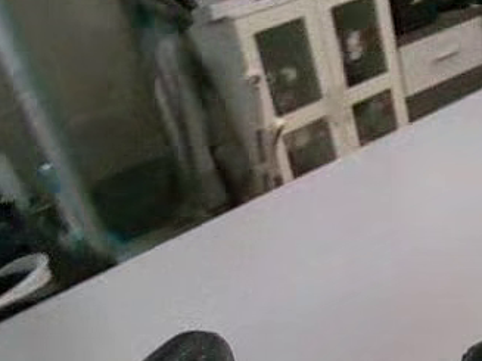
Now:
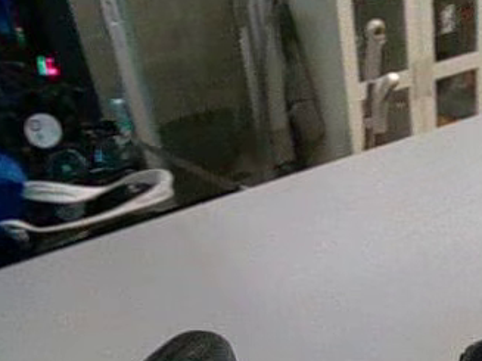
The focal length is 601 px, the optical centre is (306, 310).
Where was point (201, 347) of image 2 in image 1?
on the gripper
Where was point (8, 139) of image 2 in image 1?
out of view
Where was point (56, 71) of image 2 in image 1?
out of view
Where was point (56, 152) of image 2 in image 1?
out of view
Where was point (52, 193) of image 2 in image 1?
out of view
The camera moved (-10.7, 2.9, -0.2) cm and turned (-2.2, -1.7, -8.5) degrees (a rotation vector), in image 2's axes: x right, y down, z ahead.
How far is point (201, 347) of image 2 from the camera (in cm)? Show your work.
Match in image 1: it moves with the camera, so can't triangulate
Depth by eye ~ 9.1 cm
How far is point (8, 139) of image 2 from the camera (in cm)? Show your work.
Match in image 1: out of view, so can't triangulate
Depth by eye ~ 83.4 cm
